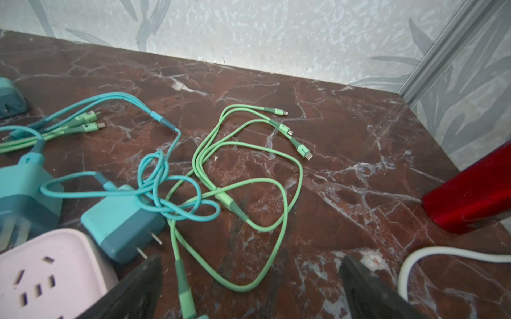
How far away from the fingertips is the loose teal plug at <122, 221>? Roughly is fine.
11 centimetres
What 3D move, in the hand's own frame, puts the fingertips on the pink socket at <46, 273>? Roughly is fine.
left 12 centimetres, down 2 centimetres, forward 1 centimetre
